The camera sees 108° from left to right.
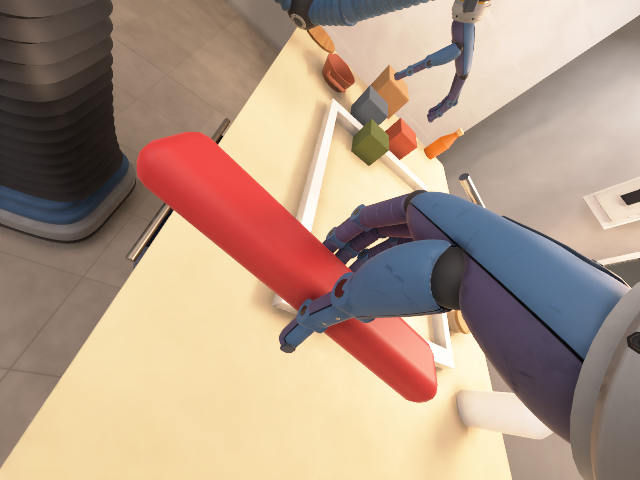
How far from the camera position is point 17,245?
834mm

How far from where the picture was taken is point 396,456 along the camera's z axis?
1.336ft

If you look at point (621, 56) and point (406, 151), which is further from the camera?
point (621, 56)

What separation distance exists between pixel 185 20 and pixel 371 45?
4.629 feet

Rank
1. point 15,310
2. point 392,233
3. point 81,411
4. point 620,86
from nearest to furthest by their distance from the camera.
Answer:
point 392,233
point 81,411
point 15,310
point 620,86

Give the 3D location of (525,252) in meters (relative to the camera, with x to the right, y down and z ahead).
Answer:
(0.056, 0.003, 0.064)

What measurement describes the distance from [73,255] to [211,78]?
1.478m

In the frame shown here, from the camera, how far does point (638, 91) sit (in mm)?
1490

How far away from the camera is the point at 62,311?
33.08 inches

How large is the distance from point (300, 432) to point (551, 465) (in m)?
1.582

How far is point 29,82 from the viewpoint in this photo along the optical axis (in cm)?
45.4

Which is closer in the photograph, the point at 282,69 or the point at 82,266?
the point at 282,69

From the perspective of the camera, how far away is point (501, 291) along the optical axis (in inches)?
2.43

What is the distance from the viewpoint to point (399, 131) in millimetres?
805

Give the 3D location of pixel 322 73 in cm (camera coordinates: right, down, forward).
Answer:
(0.8, -55.4, 77.9)

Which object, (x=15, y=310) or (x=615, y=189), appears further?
(x=615, y=189)

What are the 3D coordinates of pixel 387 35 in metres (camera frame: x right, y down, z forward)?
(0.485, -1.469, 1.682)

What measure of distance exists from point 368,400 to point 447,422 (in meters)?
0.255

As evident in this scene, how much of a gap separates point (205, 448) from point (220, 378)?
6.7 cm

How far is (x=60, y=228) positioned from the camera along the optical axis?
820mm

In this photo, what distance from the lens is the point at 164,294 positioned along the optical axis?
11.42 inches

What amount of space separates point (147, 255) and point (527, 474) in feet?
6.182

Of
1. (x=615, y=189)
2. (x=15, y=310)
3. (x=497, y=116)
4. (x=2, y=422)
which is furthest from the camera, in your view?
(x=497, y=116)
